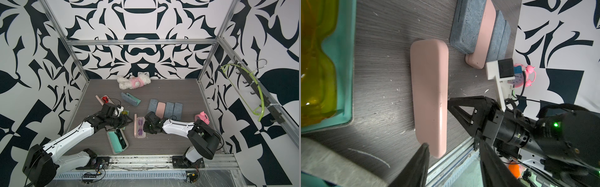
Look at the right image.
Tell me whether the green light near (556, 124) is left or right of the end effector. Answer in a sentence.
Compared with the jaws, the green light near (556, 124) is off to the right.
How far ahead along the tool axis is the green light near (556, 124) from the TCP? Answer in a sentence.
Along the tool axis, the green light near (556, 124) sits beyond the tool tip by 3.6 centimeters.
